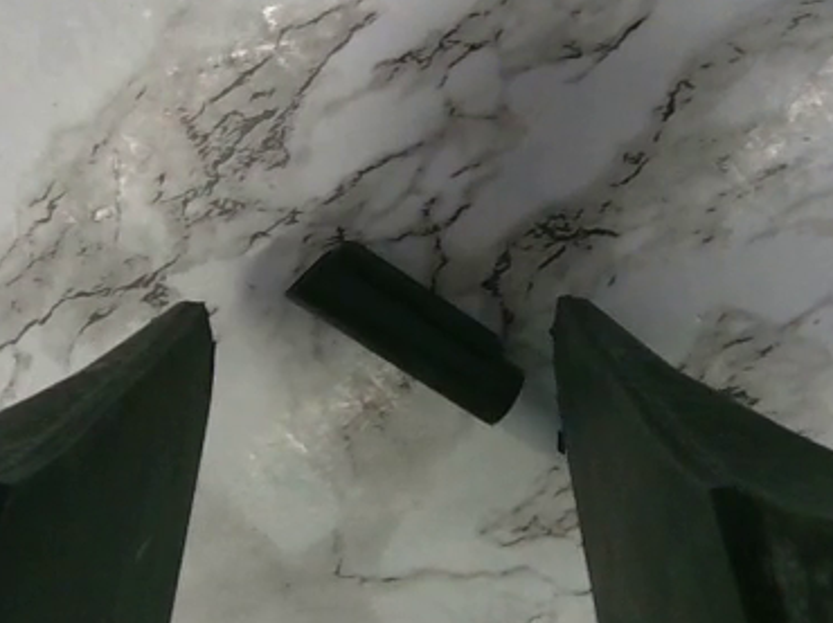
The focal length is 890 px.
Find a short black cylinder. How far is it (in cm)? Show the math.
Location: (406, 331)
Opposite edges: (313, 263), (517, 395)
Span in pixels = √((517 − 313)² + (395 − 263)²) = 243 px
Actual span ≈ 4.2 cm
Depth = focal length × actual span ÷ span in pixels = 890 × 4.2 ÷ 243 = 15.4 cm
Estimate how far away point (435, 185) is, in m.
0.149
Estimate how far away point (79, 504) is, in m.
0.089
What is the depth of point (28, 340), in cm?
17.3
